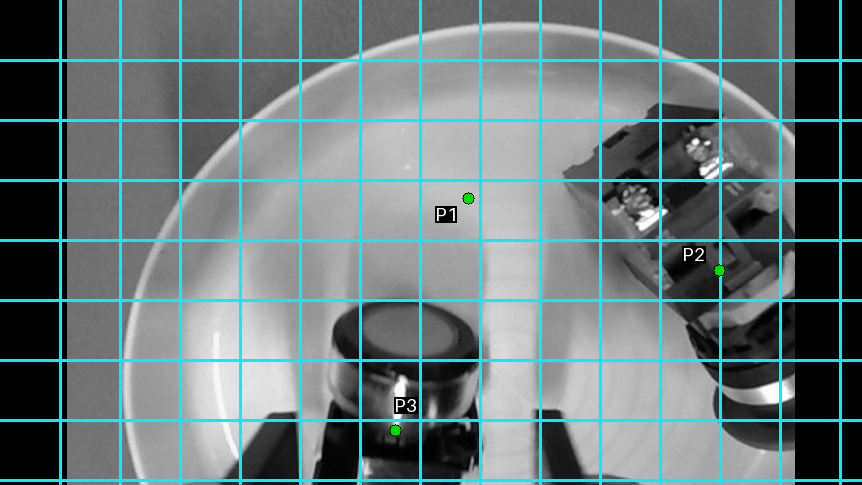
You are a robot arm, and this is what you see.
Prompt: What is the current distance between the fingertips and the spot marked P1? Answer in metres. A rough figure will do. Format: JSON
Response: {"value_m": 0.07}

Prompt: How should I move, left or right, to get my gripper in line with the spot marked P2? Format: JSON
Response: {"value": "right"}

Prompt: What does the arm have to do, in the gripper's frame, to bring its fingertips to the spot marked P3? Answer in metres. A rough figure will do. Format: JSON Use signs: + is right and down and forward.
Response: {"right_m": 0.00, "down_m": -0.01, "forward_m": -0.02}

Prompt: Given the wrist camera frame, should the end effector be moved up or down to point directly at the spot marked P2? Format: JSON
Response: {"value": "up"}

